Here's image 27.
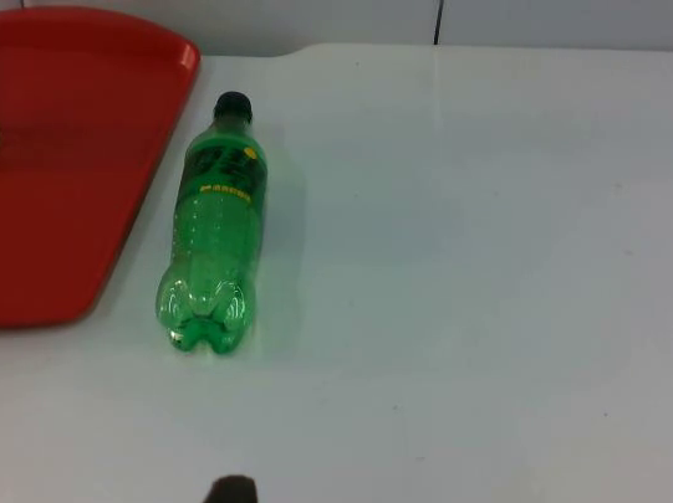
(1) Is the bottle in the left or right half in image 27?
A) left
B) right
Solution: A
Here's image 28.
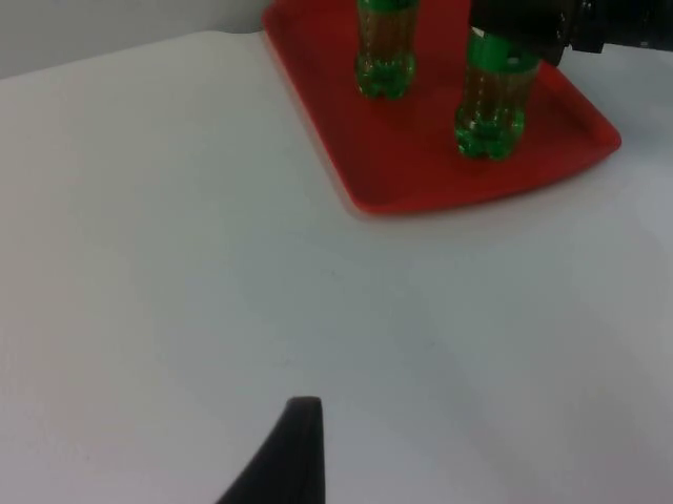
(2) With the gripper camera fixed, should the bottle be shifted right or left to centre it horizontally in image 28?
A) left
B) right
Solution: A
